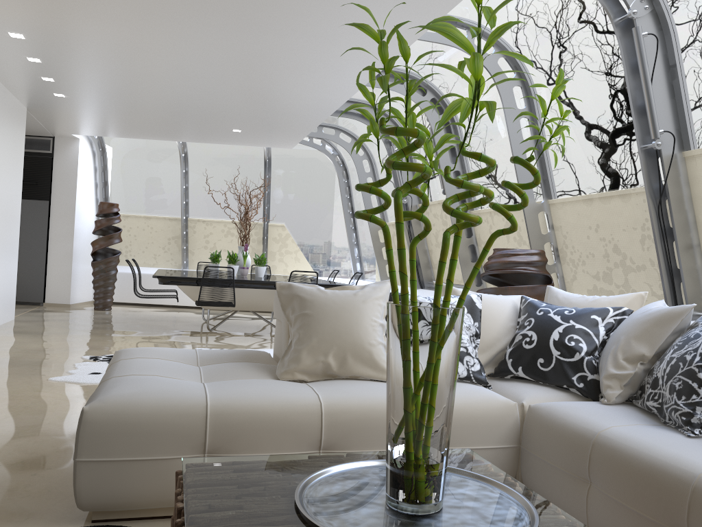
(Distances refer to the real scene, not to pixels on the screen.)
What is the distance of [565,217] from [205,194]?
7781mm

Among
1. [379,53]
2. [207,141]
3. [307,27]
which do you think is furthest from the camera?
[207,141]

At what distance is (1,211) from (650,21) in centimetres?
720

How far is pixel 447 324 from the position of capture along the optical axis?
1.49m

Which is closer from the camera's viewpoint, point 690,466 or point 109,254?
point 690,466

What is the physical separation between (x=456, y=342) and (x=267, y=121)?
7.21 meters

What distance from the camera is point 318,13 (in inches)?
180

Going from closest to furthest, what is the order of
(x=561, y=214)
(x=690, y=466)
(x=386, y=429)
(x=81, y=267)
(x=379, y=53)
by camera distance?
1. (x=379, y=53)
2. (x=386, y=429)
3. (x=690, y=466)
4. (x=561, y=214)
5. (x=81, y=267)

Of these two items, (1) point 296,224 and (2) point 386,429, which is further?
(1) point 296,224

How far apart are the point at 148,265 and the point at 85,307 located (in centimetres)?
167

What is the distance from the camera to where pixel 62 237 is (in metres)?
10.4

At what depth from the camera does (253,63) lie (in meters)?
5.85

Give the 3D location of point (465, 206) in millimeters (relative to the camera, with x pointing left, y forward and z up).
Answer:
(-316, 1681, 156)

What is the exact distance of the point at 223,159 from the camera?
11409 millimetres

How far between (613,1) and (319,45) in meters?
2.36

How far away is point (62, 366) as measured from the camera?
17.3ft

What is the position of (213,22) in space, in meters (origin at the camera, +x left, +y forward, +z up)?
(1.10, 4.88, 1.93)

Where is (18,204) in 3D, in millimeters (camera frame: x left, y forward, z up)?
(4490, 8201, 791)

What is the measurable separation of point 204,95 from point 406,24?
323 cm

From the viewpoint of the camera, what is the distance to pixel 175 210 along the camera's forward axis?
11.7m

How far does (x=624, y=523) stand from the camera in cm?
209

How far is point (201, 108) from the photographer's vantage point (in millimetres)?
7753
